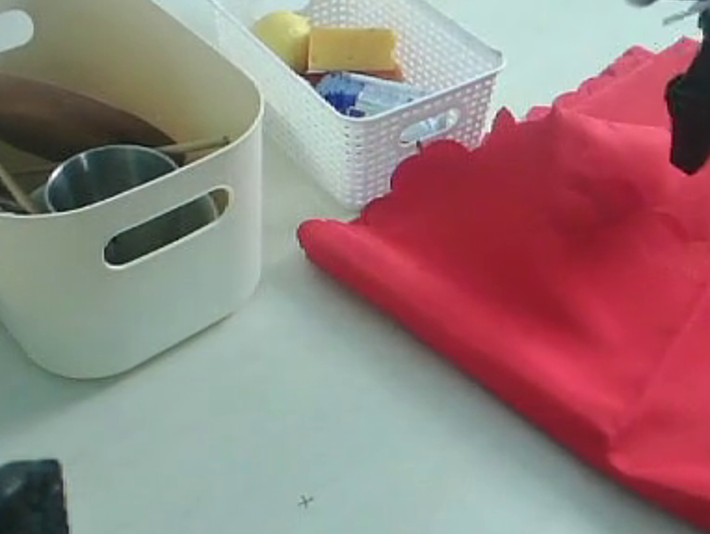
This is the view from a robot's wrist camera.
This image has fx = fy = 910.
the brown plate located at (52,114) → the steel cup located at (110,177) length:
2.1 inches.
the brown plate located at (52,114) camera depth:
22.7 inches.
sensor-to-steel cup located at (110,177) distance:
22.5 inches.
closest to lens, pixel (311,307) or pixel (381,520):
Pixel (381,520).
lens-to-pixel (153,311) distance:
21.1 inches.
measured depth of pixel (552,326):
23.0 inches.
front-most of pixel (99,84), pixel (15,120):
Pixel (15,120).
